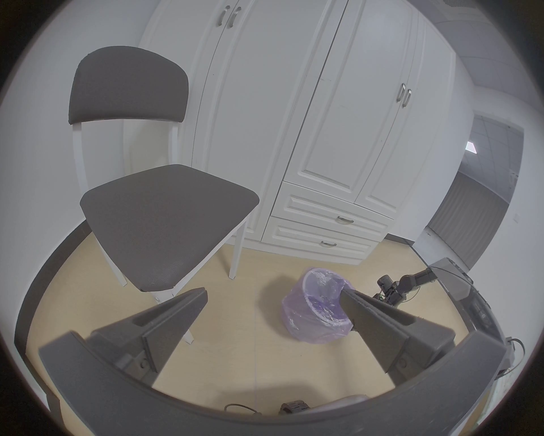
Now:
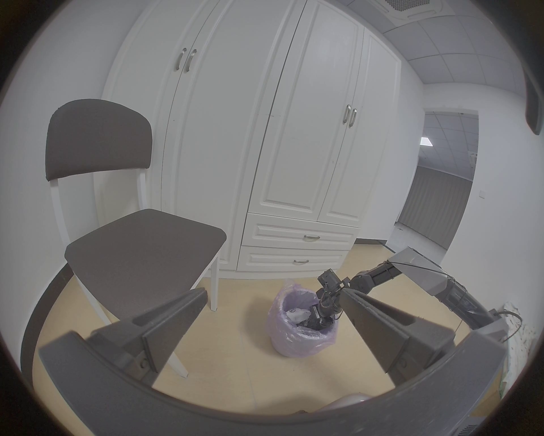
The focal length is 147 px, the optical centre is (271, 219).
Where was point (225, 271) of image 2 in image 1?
[249, 240]
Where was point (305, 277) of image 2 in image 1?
[329, 262]
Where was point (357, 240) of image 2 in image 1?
[388, 235]
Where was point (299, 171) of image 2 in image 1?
[344, 144]
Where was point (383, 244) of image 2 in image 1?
[410, 245]
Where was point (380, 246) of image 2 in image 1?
[406, 247]
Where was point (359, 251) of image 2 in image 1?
[386, 246]
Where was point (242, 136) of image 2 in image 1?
[288, 97]
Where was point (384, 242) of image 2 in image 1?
[411, 243]
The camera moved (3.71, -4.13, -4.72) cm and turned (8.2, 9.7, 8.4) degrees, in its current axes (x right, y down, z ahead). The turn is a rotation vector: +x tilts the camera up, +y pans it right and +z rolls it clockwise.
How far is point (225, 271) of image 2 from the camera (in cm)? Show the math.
In image 1: (249, 240)
Lens distortion: small
Corrected for the turn = (249, 240) rotated by (-8.2, -9.7, -8.4) degrees = (227, 269)
Disparity in x = 227 - 225 = 2 px, too small to triangulate
Estimated depth ≈ 80.2 cm
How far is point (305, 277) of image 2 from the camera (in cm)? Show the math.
In image 1: (329, 262)
Lens distortion: small
Corrected for the turn = (329, 262) rotated by (-8.2, -9.7, -8.4) degrees = (311, 276)
Disparity in x = 311 - 305 = 6 px, too small to triangulate
Estimated depth ≈ 101.2 cm
